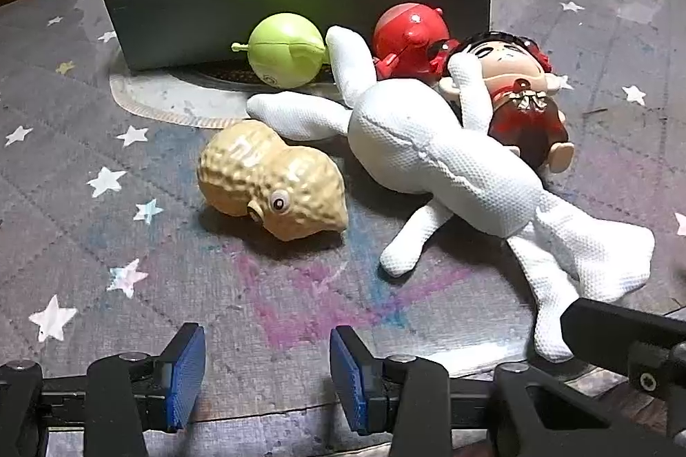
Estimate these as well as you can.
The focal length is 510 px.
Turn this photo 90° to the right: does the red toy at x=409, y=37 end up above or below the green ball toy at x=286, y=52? Below.
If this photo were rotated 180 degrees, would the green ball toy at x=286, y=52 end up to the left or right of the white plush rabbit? Right.
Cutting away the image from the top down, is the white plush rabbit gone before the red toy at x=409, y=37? No.
